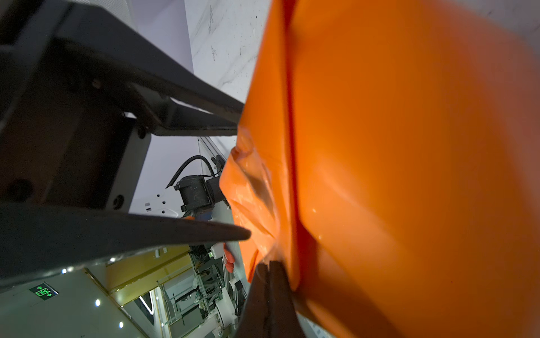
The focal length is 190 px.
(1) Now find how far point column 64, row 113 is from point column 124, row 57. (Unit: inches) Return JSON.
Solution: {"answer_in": 1.2}
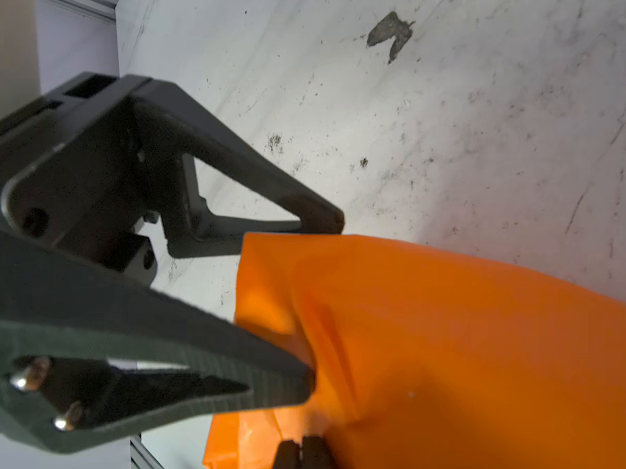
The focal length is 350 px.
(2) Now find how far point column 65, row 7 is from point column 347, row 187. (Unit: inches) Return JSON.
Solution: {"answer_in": 25.0}
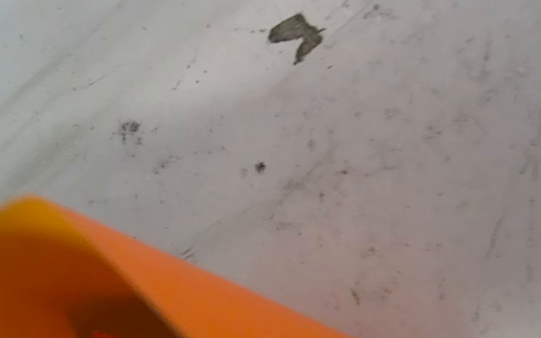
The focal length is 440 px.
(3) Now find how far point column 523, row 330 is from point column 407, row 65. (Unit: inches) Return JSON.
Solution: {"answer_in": 5.0}
